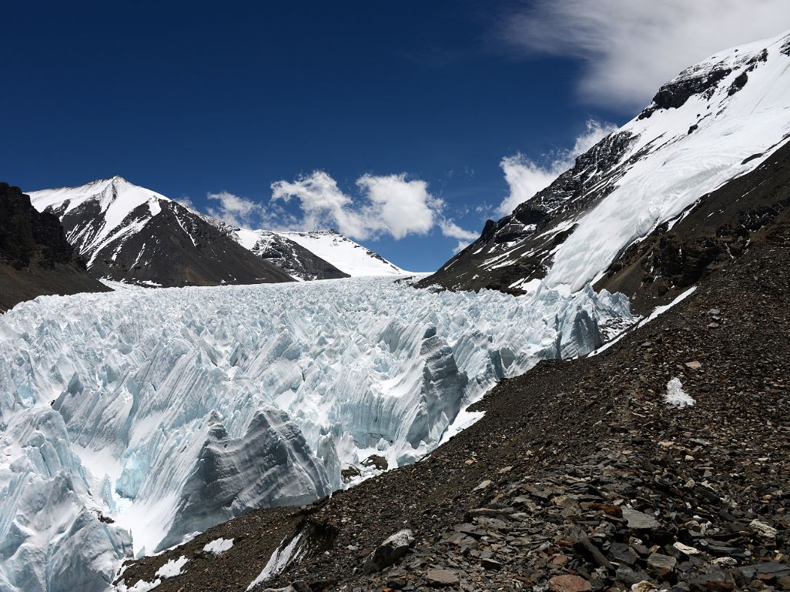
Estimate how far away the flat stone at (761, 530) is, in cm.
450.0
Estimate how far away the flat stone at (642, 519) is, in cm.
449.2
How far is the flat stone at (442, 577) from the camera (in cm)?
395.3
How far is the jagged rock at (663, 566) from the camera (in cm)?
396.7
